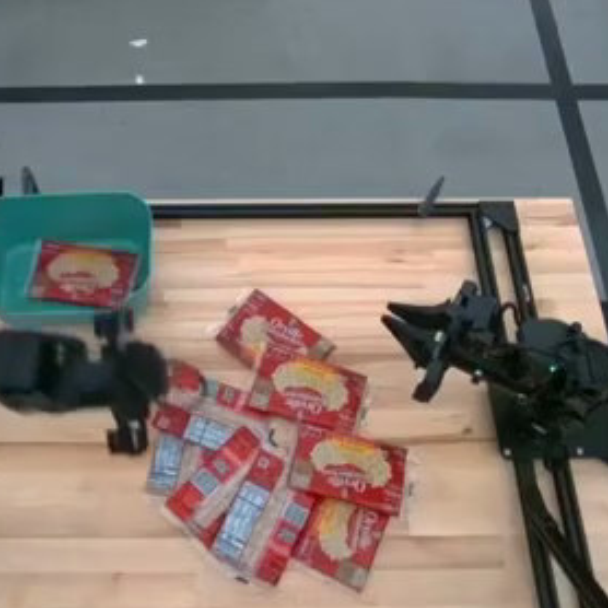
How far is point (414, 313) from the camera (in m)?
0.92
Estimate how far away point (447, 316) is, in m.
0.90
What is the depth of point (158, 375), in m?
0.82
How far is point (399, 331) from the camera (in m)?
0.90
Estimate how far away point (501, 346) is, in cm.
86.3
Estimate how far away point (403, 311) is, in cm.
92.3
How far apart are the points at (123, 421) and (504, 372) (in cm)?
47.5
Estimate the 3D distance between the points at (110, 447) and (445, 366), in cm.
42.2
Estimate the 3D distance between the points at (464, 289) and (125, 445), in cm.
48.0
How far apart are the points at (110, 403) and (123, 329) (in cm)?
14.9
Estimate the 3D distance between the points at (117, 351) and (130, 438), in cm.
11.0
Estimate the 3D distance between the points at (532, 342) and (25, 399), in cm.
56.1
